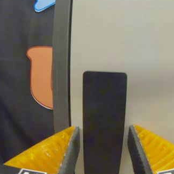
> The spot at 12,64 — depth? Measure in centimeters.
It's about 71.5cm away.
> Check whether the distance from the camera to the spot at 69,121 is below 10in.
Yes
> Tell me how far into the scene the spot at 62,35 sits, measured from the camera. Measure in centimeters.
The depth is 14.1cm.
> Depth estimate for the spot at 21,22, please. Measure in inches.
27.1in, roughly.
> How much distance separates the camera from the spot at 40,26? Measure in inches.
The camera is 26.4in from the spot at 40,26.
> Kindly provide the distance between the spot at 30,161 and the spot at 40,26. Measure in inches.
Close to 27.4in.
